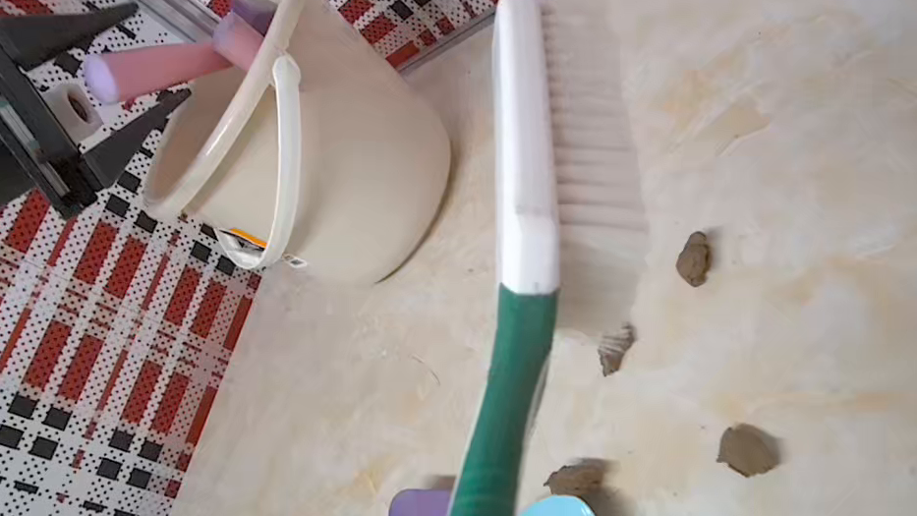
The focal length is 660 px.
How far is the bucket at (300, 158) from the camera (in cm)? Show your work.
True span ≈ 18.0 cm
Opposite edges: (243, 266), (372, 49)
Apparent span = √((372 - 243)² + (266 - 49)²) = 252 px
Distance from the camera = focal length · true span / apparent span = 660 · 18.0 / 252 = 47.1 cm
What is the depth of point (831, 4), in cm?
34.5
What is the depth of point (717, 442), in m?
0.295
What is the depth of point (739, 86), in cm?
37.0
